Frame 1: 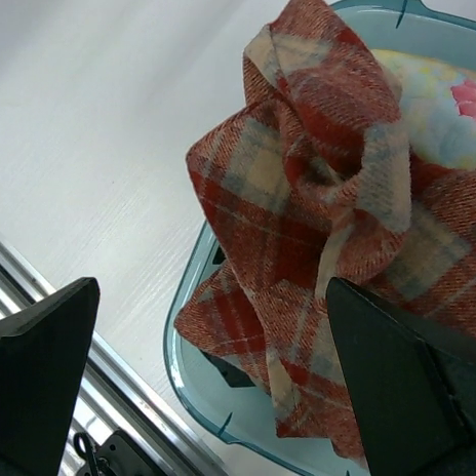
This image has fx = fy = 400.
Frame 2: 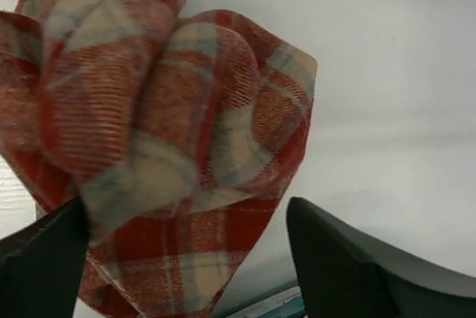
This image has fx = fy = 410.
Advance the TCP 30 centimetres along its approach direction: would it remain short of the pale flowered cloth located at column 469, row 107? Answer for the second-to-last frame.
No.
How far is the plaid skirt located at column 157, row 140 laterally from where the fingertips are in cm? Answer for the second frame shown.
left: 1.1
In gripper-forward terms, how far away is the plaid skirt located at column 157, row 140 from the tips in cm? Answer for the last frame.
2.2
